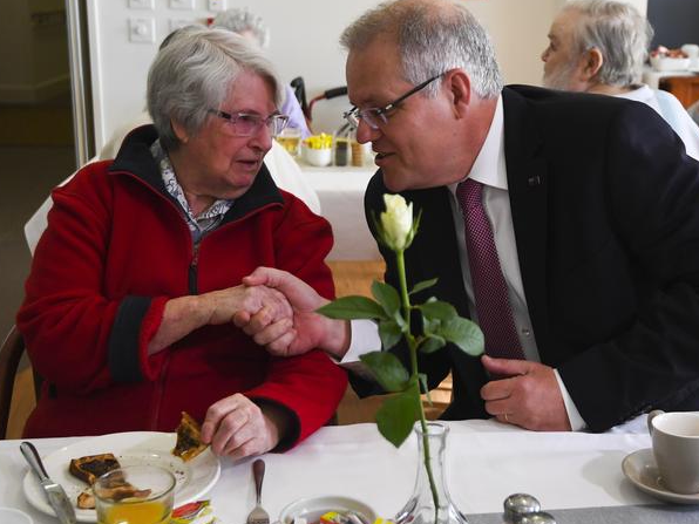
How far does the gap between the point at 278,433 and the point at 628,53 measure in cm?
235

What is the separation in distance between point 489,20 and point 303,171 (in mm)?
2774

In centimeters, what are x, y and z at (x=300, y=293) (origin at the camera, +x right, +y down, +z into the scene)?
(-9, 6, 165)

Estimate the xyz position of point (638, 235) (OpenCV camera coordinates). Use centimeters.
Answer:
(49, -5, 158)

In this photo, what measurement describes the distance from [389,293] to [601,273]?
842mm

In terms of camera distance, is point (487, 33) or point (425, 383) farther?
point (487, 33)

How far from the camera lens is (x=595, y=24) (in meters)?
3.25

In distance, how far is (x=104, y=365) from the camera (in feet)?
5.35

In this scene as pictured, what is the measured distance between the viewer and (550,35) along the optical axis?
3392 mm

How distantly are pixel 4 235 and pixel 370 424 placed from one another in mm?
4776

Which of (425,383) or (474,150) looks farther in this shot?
(474,150)

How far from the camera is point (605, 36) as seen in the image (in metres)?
3.24

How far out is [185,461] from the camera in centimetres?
131

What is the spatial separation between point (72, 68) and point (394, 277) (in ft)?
14.5

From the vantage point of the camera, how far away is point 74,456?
133cm

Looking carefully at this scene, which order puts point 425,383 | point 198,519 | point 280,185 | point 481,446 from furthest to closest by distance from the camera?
point 280,185 → point 481,446 → point 198,519 → point 425,383

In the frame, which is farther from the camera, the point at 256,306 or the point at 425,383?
the point at 256,306

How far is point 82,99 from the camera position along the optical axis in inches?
227

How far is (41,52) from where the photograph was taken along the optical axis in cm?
1031

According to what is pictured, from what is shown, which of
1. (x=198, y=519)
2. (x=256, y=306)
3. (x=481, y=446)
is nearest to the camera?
(x=198, y=519)

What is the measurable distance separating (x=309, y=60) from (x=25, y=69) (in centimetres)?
553

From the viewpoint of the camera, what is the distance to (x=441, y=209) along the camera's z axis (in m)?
1.76

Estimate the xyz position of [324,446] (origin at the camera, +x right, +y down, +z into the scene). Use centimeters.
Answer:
(-4, 27, 138)
